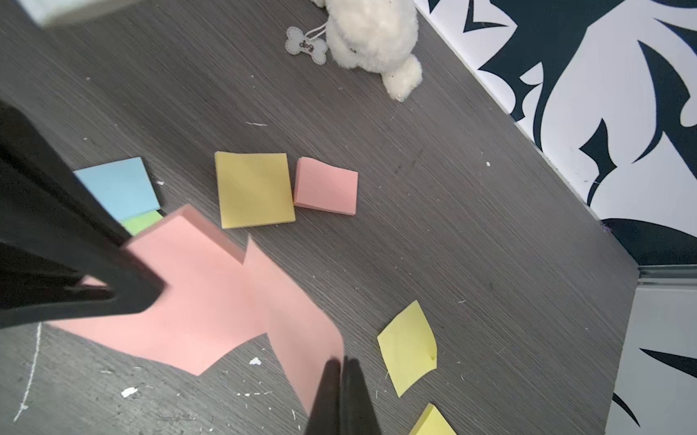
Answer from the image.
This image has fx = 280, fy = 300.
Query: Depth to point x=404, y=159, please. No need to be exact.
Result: It's 39 centimeters away.
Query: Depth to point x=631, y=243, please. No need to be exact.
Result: It's 55 centimeters away.
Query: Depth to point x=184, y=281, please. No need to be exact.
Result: It's 12 centimeters away.
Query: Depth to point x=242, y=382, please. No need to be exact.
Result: It's 27 centimeters away.
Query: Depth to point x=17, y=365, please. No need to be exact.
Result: It's 22 centimeters away.
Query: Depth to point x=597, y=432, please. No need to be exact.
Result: It's 43 centimeters away.
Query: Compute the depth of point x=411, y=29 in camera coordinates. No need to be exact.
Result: Maybe 31 centimeters.
